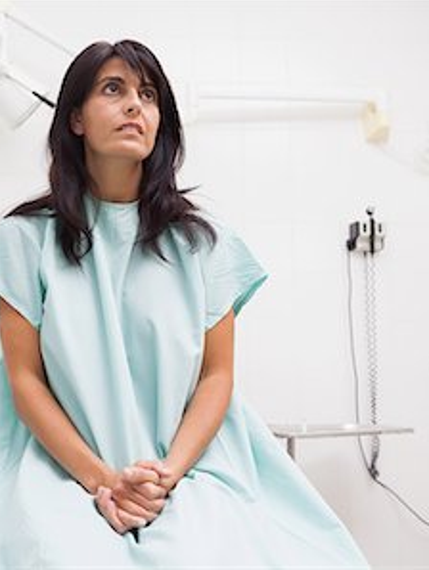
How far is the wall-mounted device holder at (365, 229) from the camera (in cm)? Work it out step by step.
Opposite edges: (371, 207), (371, 255)
Real size ≈ 17.1 cm
Apparent size = 255 − 207 = 48 px
Focal length ≈ 700 px
Depth = focal length × real size ÷ apparent size = 700 × 17.1 ÷ 48 = 249.4 cm
